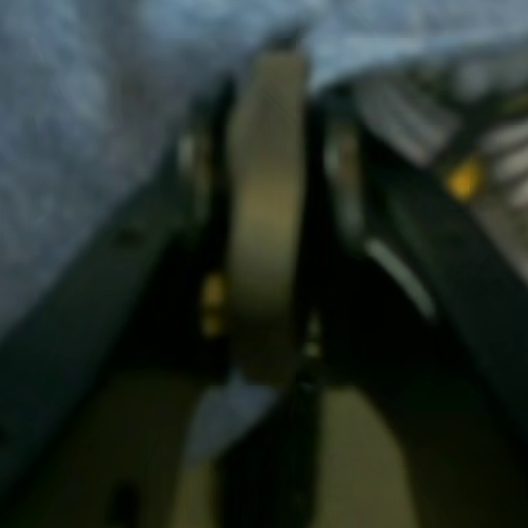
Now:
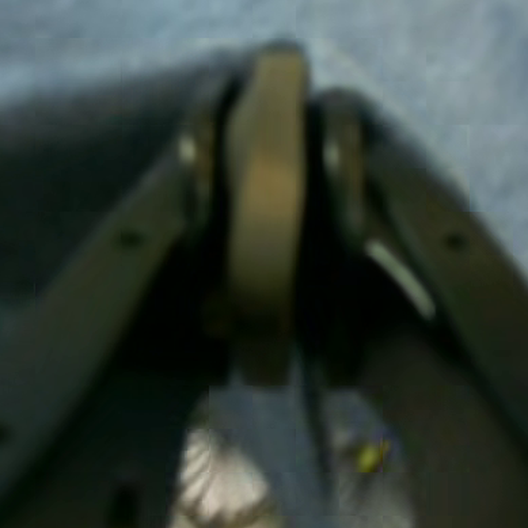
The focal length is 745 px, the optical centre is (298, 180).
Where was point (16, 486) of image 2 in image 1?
on the gripper
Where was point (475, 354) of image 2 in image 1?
on the gripper
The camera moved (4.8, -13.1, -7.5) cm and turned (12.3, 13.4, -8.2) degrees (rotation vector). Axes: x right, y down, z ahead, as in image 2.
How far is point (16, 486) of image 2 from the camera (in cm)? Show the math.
Match in image 1: it moves with the camera, so can't triangulate
Depth ≈ 5.3 cm
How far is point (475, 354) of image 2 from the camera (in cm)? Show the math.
Match in image 1: it moves with the camera, so can't triangulate
Depth ≈ 6.5 cm
